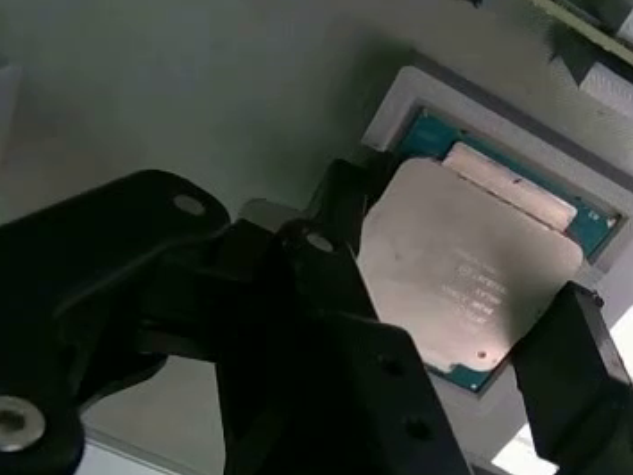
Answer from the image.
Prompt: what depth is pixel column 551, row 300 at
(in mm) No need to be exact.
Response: 145 millimetres

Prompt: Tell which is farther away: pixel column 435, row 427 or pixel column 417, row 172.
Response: pixel column 417, row 172

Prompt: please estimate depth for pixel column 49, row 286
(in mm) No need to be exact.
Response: 84 millimetres

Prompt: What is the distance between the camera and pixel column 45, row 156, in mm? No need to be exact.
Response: 164 millimetres

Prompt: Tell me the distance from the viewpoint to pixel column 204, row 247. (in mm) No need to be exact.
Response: 107 millimetres

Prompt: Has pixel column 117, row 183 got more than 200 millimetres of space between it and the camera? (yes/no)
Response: no

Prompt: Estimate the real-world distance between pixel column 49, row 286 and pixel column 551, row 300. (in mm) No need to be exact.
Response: 100 millimetres

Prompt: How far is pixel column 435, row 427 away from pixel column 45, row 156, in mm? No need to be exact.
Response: 118 millimetres

